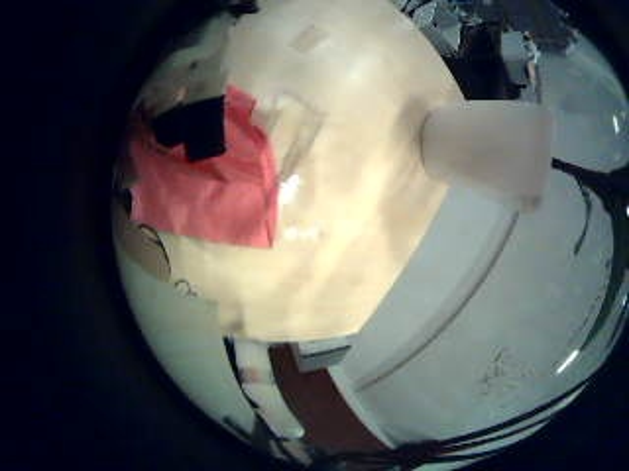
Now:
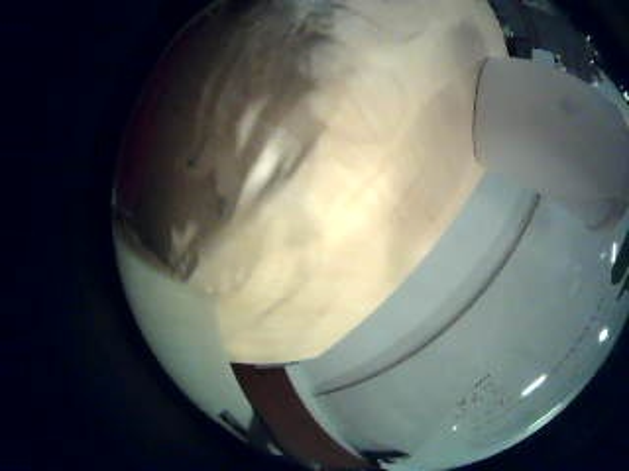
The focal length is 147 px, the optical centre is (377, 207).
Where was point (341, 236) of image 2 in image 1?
[362, 238]
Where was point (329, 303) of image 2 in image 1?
[360, 275]
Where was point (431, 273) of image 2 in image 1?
[442, 263]
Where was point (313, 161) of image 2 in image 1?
[348, 215]
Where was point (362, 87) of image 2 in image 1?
[359, 187]
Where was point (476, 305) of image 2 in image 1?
[483, 285]
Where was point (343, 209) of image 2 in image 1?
[361, 227]
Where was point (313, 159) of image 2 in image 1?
[348, 214]
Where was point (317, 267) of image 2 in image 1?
[353, 253]
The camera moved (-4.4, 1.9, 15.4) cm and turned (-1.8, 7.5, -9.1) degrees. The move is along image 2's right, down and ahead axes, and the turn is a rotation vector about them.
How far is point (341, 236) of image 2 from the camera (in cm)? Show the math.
In image 1: (362, 238)
Lens distortion: small
With the camera's turn undone = (362, 238) rotated by (1.8, -7.5, 9.1) degrees = (338, 230)
Shift in y = 230 - 236 = -6 px, too small to triangulate
Depth by eye: about 10.7 cm
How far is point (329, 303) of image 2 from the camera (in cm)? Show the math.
In image 1: (360, 275)
Lens distortion: too large to triangulate
Depth by eye: about 14.5 cm
